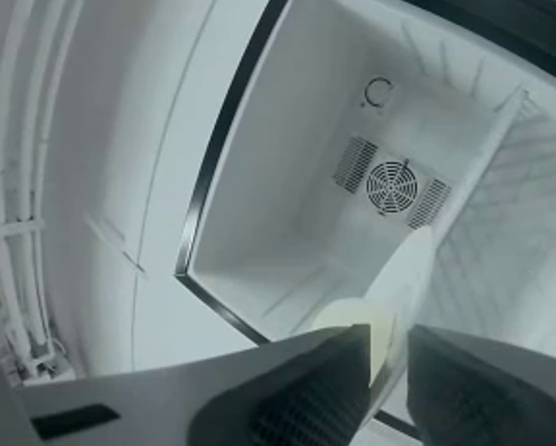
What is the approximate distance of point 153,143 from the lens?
1426 millimetres

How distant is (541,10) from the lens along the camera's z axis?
100 millimetres

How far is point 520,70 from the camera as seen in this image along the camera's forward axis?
14.5 cm

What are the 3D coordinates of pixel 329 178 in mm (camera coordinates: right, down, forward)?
(81, -72, 472)

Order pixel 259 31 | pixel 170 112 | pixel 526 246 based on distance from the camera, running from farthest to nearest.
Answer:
pixel 170 112 → pixel 526 246 → pixel 259 31

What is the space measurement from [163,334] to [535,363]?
193.6 centimetres

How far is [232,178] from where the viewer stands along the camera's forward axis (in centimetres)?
33.9

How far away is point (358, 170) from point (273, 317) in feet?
0.812

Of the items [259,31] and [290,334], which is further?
[290,334]

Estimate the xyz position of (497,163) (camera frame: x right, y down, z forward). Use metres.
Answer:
(0.298, -0.079, 0.319)

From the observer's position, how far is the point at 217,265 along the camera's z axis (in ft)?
1.313

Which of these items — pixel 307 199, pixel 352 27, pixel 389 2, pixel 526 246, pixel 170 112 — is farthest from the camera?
pixel 170 112

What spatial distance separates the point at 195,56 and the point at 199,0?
0.862 feet

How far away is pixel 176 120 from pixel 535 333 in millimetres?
1418

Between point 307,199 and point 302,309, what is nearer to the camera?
point 302,309

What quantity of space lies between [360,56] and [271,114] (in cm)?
16.9

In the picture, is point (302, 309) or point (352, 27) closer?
point (352, 27)

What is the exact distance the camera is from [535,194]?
297 millimetres

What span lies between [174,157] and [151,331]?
107.8 centimetres

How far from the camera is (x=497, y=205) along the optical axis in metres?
0.334

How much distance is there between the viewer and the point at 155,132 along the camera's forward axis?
140.4cm

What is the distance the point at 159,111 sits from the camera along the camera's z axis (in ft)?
4.480

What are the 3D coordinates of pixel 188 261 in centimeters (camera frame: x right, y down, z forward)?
(-11.1, 4.8, 38.3)
